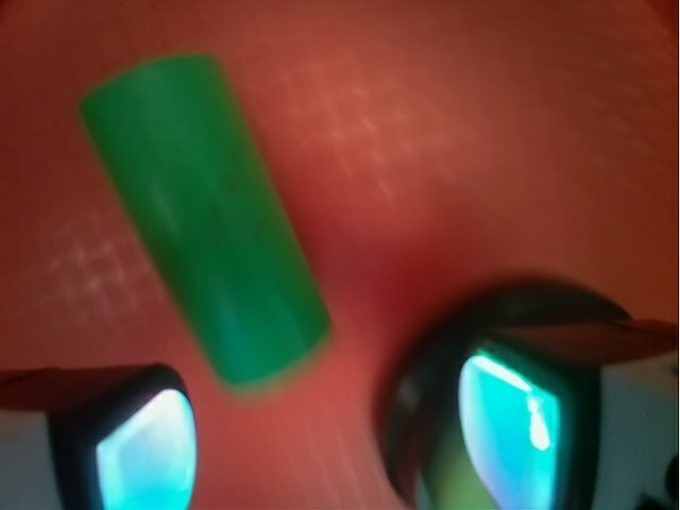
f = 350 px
point x=142, y=269 camera range - 8 centimetres
range point x=278, y=165 to point x=90, y=275 - 5 centimetres
depth at point x=103, y=72 - 7 centimetres
camera depth of point x=90, y=275 - 8 centimetres
depth reading for point x=290, y=109 - 8 centimetres
camera-to-point x=65, y=181 distance - 8 centimetres
distance camera to point x=278, y=165 - 8 centimetres
point x=176, y=47 depth from viewpoint - 7 centimetres
